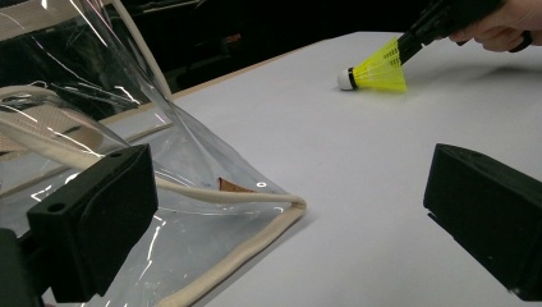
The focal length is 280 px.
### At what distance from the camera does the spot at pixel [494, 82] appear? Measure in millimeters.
338 millimeters

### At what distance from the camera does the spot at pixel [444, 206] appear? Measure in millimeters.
83 millimeters

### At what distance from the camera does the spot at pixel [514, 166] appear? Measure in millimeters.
203 millimeters

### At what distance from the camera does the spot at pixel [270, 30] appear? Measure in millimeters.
1373 millimeters

